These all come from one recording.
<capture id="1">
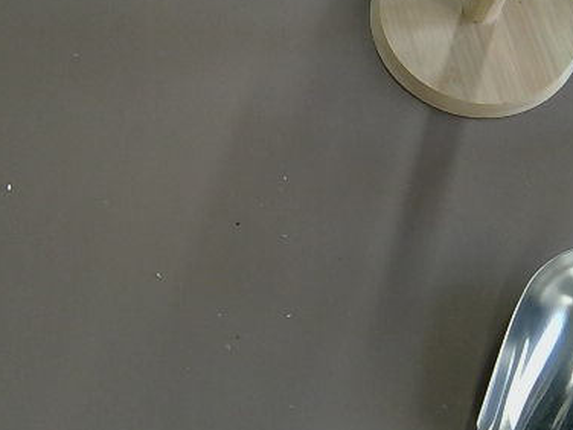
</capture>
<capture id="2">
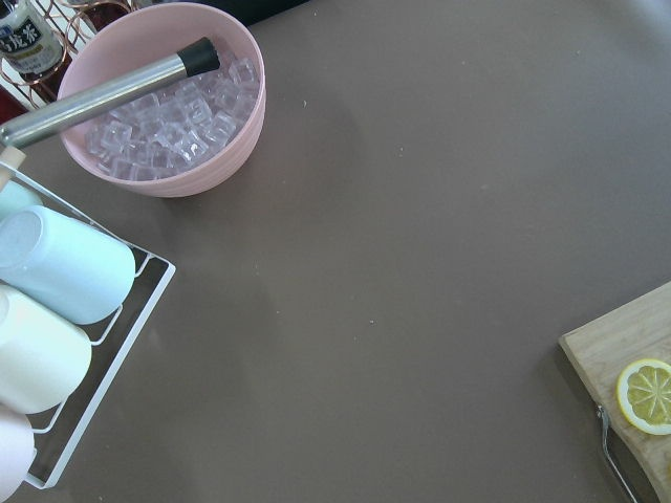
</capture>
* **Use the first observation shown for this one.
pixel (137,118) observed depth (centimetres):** 47.7
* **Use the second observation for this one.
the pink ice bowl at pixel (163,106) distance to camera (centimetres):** 47.8
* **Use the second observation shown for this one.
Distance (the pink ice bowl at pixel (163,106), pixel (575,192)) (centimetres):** 41.2
